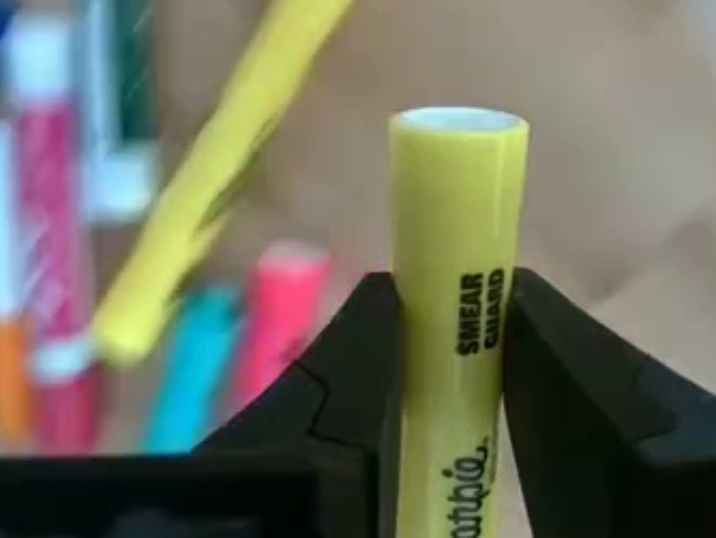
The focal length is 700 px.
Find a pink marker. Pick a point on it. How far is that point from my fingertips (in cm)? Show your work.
Where the fingertips would meet: at (461, 310), depth ≈ 10.9 cm
Pink marker: at (39, 54), depth ≈ 17.2 cm
Ahead = object depth - fingertip depth = 17.2 - 10.9 = 6.3 cm
Right of the fingertips ≈ -9.9 cm
Down from the fingertips ≈ -5.3 cm
Straight-line distance = √(ahead² + right² + down²) = √(6.3² + (-9.9)² + (-5.3)²) = 12.9 cm
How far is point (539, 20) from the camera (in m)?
0.185
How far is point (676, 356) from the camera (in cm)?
20.3
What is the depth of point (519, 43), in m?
0.187
